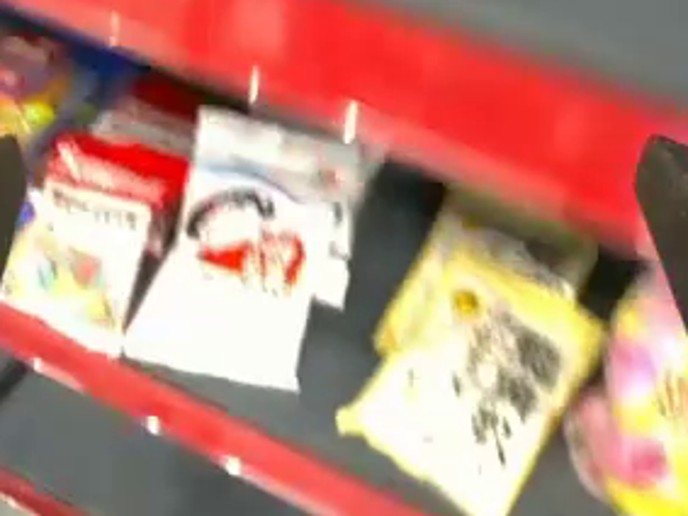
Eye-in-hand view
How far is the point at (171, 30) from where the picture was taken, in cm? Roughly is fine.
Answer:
27cm
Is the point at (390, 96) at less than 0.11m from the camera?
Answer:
no
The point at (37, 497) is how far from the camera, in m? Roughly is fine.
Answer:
0.95m
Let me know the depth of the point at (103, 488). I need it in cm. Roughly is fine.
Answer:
96cm
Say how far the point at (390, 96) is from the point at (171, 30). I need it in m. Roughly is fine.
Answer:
0.08m
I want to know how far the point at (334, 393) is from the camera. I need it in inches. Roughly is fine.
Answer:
25in
